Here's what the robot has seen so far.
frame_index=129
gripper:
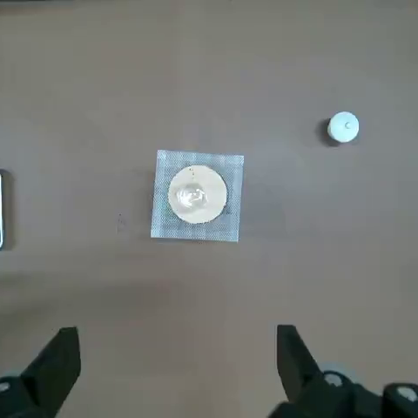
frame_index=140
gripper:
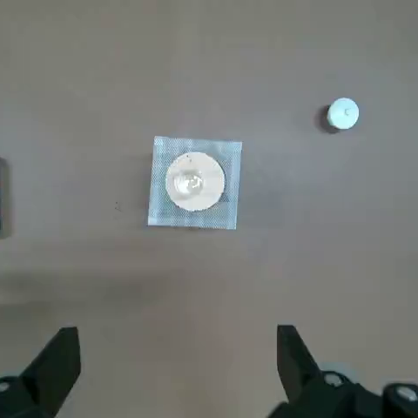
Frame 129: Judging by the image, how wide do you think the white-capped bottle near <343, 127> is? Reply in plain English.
It measures about 0.054 metres.
